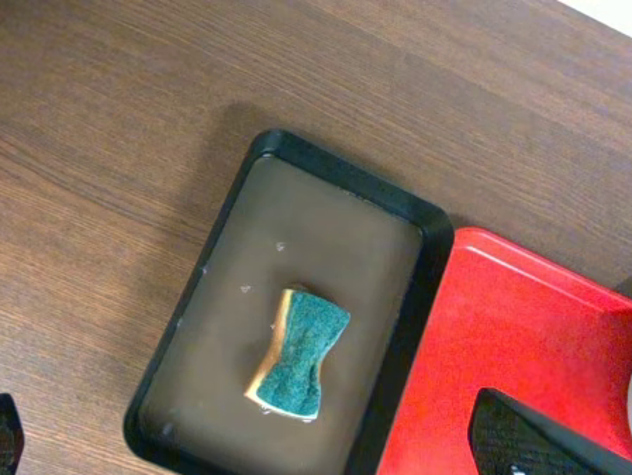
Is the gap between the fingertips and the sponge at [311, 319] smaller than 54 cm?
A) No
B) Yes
B
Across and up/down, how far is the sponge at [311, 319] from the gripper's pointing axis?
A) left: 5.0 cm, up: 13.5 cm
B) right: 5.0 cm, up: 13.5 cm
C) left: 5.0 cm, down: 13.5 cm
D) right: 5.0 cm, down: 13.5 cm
D
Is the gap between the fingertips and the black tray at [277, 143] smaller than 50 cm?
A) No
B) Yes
B
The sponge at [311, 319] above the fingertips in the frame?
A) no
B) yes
B
